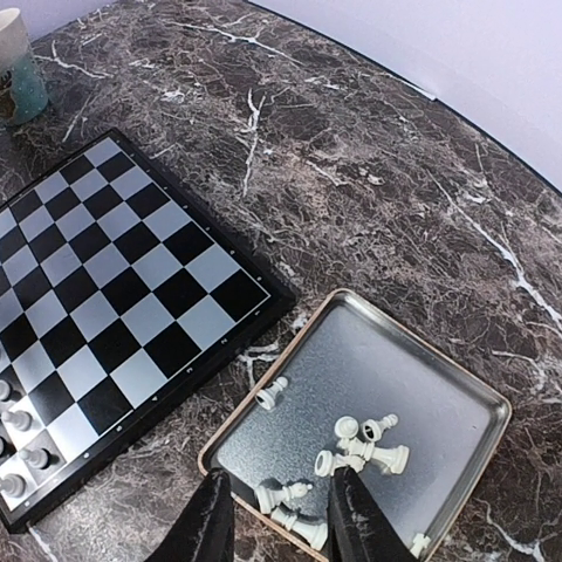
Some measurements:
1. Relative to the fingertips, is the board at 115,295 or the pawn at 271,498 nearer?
The answer is the pawn.
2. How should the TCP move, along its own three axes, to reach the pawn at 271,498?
The hand-frame displacement from the fingertips to the pawn at 271,498 is 0.6 cm to the left, 13.3 cm down and 8.5 cm forward.
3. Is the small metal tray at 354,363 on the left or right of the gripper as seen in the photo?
I'd say right.
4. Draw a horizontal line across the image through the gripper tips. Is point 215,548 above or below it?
In the image, point 215,548 is below the gripper tips.
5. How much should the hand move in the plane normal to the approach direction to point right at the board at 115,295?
Aligning the claw with the board at 115,295 in the gripper frame takes 12.8 cm to the left and 4.9 cm down.
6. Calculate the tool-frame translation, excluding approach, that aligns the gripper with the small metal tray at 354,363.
Move the gripper 5.3 cm to the right and 8.9 cm down.
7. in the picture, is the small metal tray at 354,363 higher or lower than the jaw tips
The small metal tray at 354,363 is higher in the picture.
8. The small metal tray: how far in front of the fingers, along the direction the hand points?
Around 17.0 cm to go.
